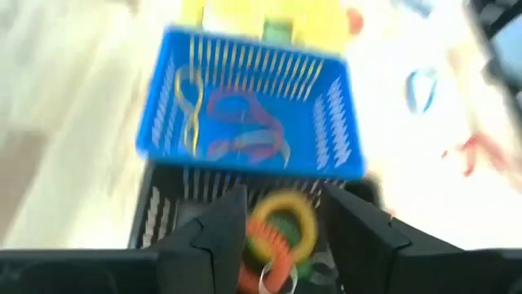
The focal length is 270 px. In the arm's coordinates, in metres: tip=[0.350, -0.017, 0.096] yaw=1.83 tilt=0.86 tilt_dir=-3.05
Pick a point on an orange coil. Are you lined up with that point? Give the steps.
Orange coil: at (262, 231)
Where the gripper would land if lowered vertically: (255, 233)
Offset right in the picture ≈ 0.004 m
Offset up in the picture ≈ 0.001 m
Picture right, in the arm's axes = (cos(yaw), sin(yaw)) = (cos(1.83), sin(1.83)) = (-0.256, 0.967)
Picture up, in the arm's axes = (-sin(yaw), cos(yaw)) = (-0.967, -0.256)
Move = offset right * picture right + offset up * picture up = 0.004 * (-0.256, 0.967) + 0.001 * (-0.967, -0.256) = (-0.002, 0.004) m
Goal = tip + move = (0.350, -0.017) + (-0.002, 0.004) = (0.348, -0.013) m
Distance to move = sqrt((-0.002)^2 + 0.004^2) = 0.004 m
Lined up (within 0.02 m)? 0.004 < 0.02, so yes
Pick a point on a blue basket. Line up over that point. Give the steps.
Blue basket: at (249, 111)
Where the gripper would land if lowered vertically: (255, 233)
Offset right in the picture ≈ -0.004 m
Offset up in the picture ≈ 0.114 m
Picture right, in the arm's axes = (cos(yaw), sin(yaw)) = (cos(1.83), sin(1.83)) = (-0.256, 0.967)
Picture up, in the arm's axes = (-sin(yaw), cos(yaw)) = (-0.967, -0.256)
Move = offset right * picture right + offset up * picture up = -0.004 * (-0.256, 0.967) + 0.114 * (-0.967, -0.256) = (-0.109, -0.033) m
Goal = tip + move = (0.350, -0.017) + (-0.109, -0.033) = (0.241, -0.050) m
Distance to move = sqrt((-0.109)^2 + (-0.033)^2) = 0.114 m
Lined up to begin with (within 0.02 m)? 0.114 >= 0.02, so no
